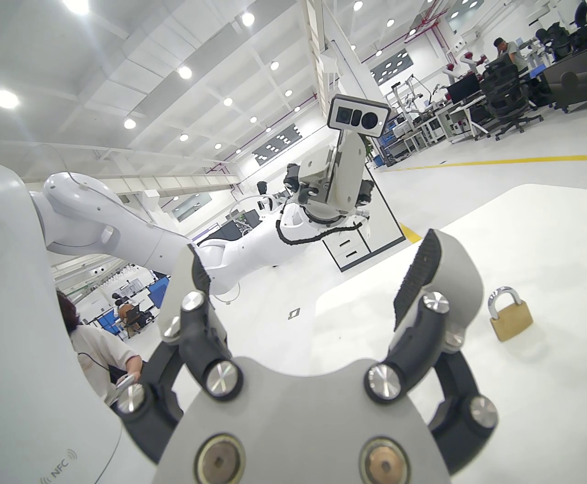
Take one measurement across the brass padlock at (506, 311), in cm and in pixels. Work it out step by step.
Physical span ≈ 4.2 cm
Opposite edges: (490, 319), (526, 303)
Span in pixels = √((526 − 490)² + (319 − 303)²) = 39 px
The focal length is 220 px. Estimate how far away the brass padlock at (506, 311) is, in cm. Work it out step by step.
Distance = focal length × physical span ÷ span in pixels = 220 × 4.2 ÷ 39 = 23.7 cm
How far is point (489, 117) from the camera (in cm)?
367.5
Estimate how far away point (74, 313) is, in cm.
95.6
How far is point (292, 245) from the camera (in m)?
0.405
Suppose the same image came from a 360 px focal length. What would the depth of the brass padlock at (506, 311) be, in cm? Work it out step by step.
Distance = focal length × physical span ÷ span in pixels = 360 × 4.2 ÷ 39 = 38.8 cm
